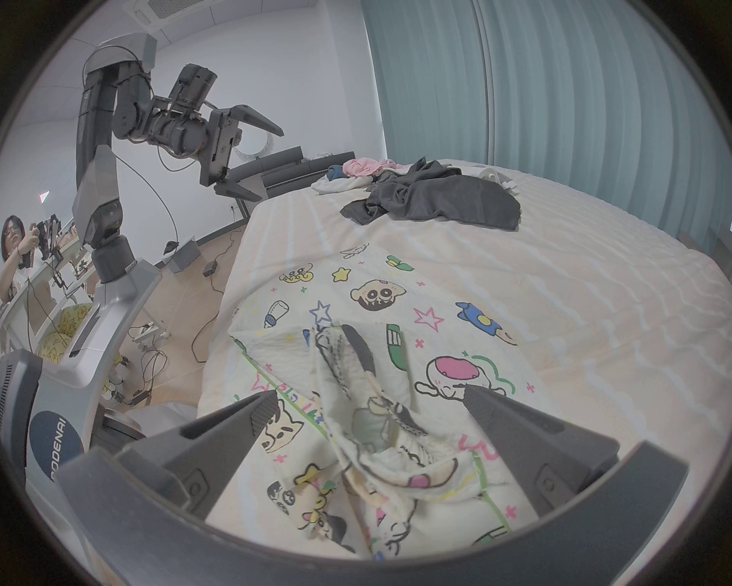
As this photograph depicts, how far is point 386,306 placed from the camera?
0.169 m

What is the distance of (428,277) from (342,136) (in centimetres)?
270.8

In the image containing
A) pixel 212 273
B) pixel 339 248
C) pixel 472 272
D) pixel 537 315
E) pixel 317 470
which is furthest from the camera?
pixel 212 273

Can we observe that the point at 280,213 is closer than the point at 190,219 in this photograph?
Yes

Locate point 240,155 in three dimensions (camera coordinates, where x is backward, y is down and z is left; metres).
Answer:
(-1.864, -1.695, 1.536)

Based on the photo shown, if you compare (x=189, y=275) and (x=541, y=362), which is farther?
(x=189, y=275)

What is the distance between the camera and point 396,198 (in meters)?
0.434

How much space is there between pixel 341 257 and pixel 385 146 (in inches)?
110.80

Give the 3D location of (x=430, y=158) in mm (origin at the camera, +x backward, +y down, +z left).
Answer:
(-1707, -1366, -662)

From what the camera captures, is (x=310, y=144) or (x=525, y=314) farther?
(x=310, y=144)

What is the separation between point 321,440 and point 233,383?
0.121 m

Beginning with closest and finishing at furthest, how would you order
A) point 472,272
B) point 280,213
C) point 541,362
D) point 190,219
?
point 541,362 → point 472,272 → point 280,213 → point 190,219

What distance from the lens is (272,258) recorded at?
0.387 metres

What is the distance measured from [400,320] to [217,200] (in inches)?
117.06

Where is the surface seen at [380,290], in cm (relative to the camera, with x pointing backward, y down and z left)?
(-18.3, -0.2, -1.4)

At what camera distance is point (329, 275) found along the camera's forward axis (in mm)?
220

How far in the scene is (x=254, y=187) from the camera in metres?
2.103

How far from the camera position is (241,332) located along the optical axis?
0.604 feet

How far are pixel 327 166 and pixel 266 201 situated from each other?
1577 millimetres

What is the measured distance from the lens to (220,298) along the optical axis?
3.710 feet

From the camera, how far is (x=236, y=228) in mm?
2355

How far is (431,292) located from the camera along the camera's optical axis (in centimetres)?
18.6

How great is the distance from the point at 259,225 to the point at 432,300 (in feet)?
2.184
